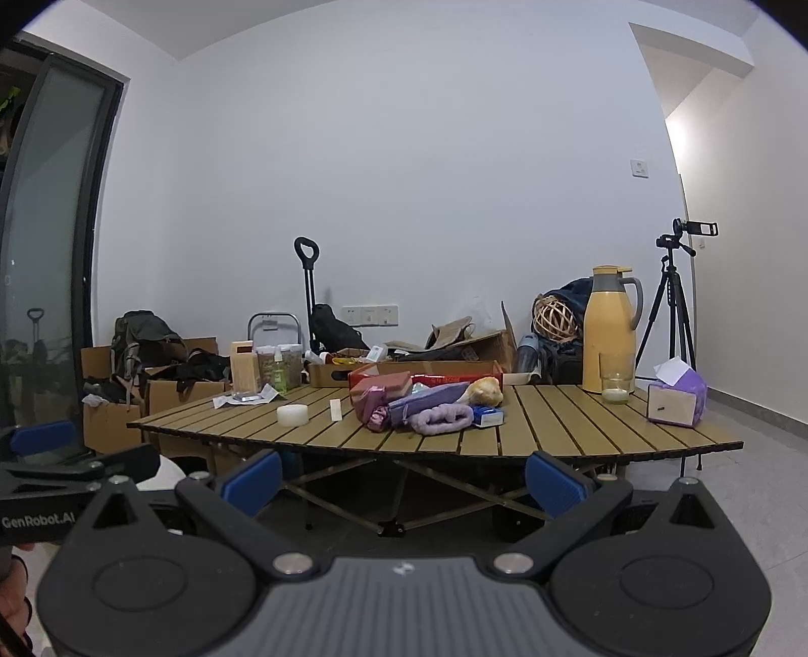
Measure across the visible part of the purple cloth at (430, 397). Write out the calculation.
True size ≈ 14.4 cm
Endpoints: (389, 416), (468, 382)
Size in pixels = √((468 − 389)² + (416 − 382)²) = 86 px
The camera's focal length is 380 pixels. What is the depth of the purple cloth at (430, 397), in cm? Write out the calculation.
Depth = focal length × true size / size in pixels = 380 × 14.4 / 86 = 63.6 cm
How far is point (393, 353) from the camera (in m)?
1.26
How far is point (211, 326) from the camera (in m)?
1.79
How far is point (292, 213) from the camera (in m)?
1.64
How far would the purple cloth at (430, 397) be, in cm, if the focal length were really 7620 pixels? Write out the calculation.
Depth = focal length × true size / size in pixels = 7620 × 14.4 / 86 = 1275.9 cm
